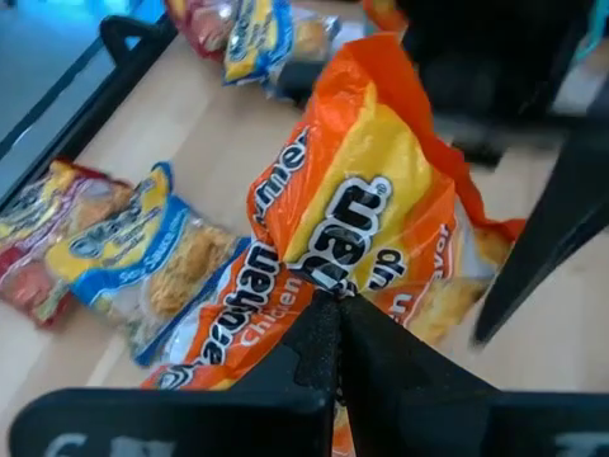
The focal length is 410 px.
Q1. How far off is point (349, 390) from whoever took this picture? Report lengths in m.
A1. Approximately 0.087 m.

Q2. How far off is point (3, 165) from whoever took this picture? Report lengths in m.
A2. Its depth is about 1.592 m.

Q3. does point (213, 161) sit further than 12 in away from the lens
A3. Yes.

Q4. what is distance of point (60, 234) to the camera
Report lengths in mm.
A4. Roughly 319 mm.

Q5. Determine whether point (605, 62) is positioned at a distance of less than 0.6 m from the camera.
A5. Yes.

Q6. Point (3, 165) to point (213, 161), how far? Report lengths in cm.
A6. About 163.3 cm.

